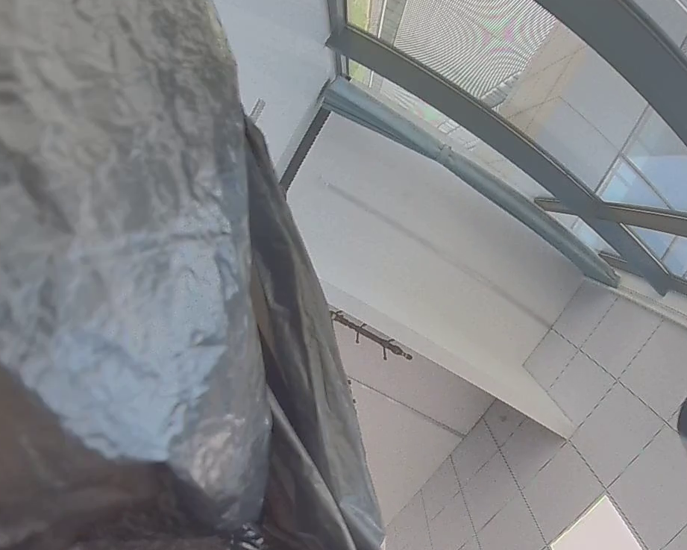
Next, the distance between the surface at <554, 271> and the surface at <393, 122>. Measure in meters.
1.90

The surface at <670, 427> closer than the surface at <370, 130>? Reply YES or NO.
YES

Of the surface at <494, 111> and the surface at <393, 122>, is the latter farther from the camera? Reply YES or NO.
YES

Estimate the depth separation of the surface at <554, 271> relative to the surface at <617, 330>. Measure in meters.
0.69

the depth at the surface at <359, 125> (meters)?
3.13

